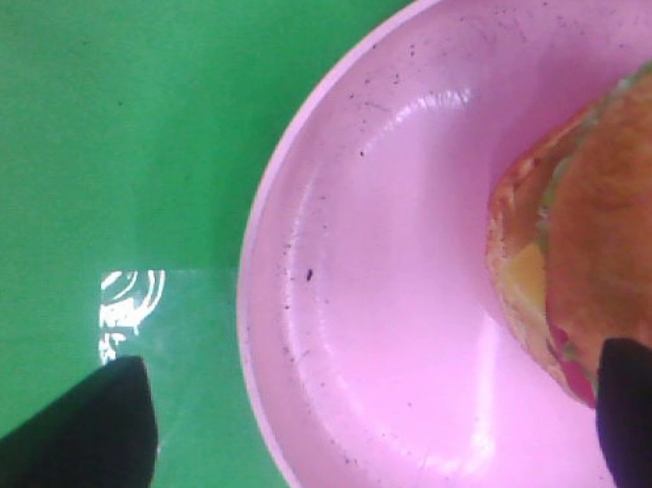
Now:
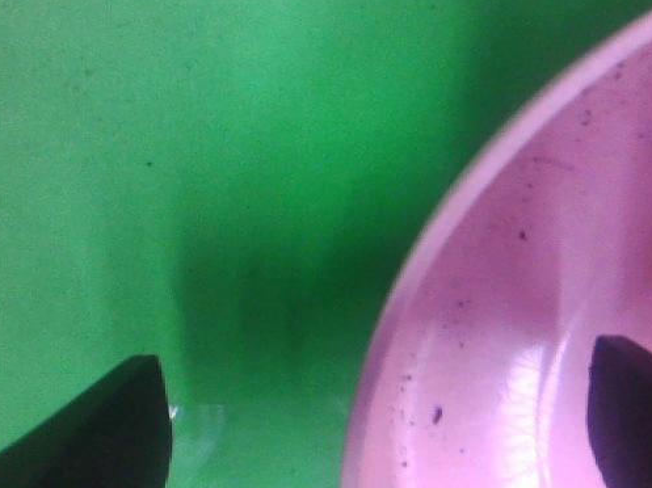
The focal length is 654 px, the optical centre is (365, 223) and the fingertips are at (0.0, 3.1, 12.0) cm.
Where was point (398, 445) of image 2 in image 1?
[282, 293]
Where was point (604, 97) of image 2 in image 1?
[406, 67]
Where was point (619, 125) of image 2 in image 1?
[417, 84]
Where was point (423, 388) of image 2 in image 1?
[299, 255]
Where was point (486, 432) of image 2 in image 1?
[344, 288]
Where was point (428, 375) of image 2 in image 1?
[302, 246]
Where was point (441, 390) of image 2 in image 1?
[311, 257]
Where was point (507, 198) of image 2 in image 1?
[349, 129]
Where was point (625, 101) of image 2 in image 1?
[419, 70]
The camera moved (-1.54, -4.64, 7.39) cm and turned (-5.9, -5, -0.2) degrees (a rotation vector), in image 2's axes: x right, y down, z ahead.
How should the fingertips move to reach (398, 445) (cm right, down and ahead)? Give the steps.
Same point in image 1: (282, 293)
Lens distortion: small
Without the rotation = (282, 293) rotated by (5.9, 5, 0.2) degrees = (340, 225)
Parallax in y = 225 - 445 = -220 px
Pixels from centre = 225 - 223 = 2 px
Depth = (focal length · move down - pixels from centre · move ahead) / parallax = (654 · (-4.64) - 2 · 7.39) / (-220) = (-3034.56 - 14.78) / (-220) = -3049.34 / (-220) = 13.9 cm
Right of the camera = (x - centre x) · depth / focal length = (398 - 365) · 13.9 / 654 = 0.7 cm
Down from the camera = (y - centre y) · depth / focal length = (445 - 223) · 13.9 / 654 = 4.7 cm
From the fingertips = (right, down, depth) - fingertips = (0.7, 4.7, 13.9) - (0.0, 3.1, 12.0) = (0.7, 1.6, 1.9) cm
Would closing now pinch that exact spot? no
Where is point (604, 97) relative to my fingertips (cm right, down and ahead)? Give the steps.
Same point in image 1: (406, 67)
Lens distortion: small
Without the rotation = (406, 67) rotated by (5.9, 5, 0.2) degrees = (467, -8)
Parallax in x = 467 - 604 = -137 px
Pixels from centre = 467 - 365 = 102 px
Depth = (focal length · move right - pixels from centre · move ahead) / parallax = (654 · (-1.54) - 102 · 7.39) / (-137) = (-1007.16 - 753.78) / (-137) = -1760.94 / (-137) = 12.9 cm
Right of the camera = (x - centre x) · depth / focal length = (604 - 365) · 12.9 / 654 = 4.7 cm
Down from the camera = (y - centre y) · depth / focal length = (97 - 223) · 12.9 / 654 = -2.5 cm
From the fingertips = (right, down, depth) - fingertips = (4.7, -2.5, 12.9) - (0.0, 3.1, 12.0) = (4.7, -5.6, 0.9) cm
Would closing now pinch that exact spot? no
